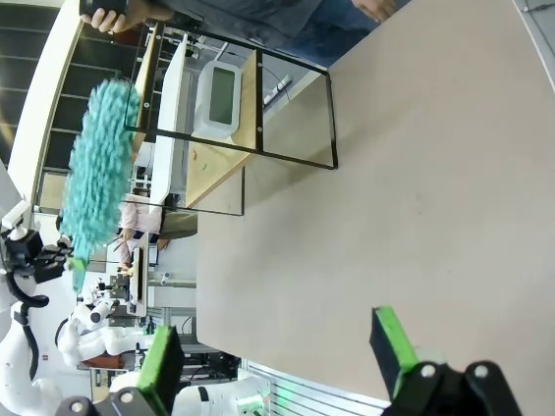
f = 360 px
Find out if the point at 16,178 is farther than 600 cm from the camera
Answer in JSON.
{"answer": false}
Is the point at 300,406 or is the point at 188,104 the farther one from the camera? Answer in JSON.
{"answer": "point at 188,104"}
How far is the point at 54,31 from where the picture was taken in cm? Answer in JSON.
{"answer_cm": 466}
